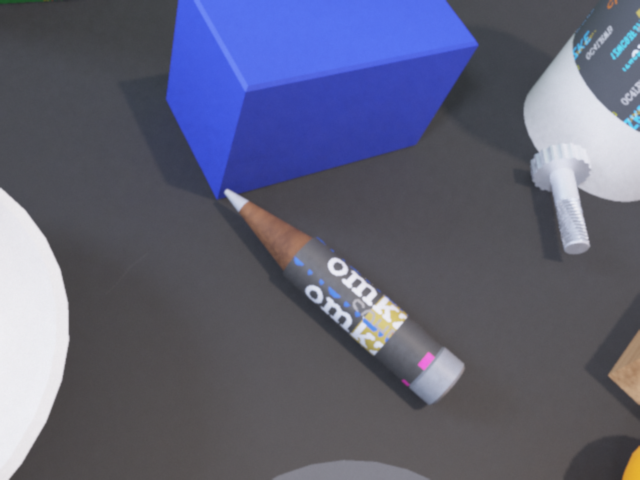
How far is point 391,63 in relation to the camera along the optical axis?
0.733 ft

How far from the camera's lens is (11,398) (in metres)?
0.179

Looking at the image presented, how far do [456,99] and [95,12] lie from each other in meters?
0.162

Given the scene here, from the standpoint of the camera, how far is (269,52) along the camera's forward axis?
0.208 metres

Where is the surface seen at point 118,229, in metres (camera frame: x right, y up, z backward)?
(-0.069, 0.004, -0.230)

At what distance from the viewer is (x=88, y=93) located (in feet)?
0.838

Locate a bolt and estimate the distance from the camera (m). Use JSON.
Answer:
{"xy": [562, 180], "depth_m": 0.280}

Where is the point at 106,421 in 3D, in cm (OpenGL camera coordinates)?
(-6.3, -5.3, -19.7)

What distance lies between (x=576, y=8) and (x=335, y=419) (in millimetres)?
284

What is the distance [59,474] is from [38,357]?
3.4cm

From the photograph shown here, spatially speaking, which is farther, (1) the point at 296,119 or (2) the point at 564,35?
(2) the point at 564,35

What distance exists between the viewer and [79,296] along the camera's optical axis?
0.214m

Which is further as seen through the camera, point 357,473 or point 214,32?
point 214,32

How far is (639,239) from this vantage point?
0.298 m

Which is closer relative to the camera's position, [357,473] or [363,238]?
[357,473]

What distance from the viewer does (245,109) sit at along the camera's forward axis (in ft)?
0.676

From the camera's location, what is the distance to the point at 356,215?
0.857ft

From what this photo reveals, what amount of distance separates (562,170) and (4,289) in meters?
0.217
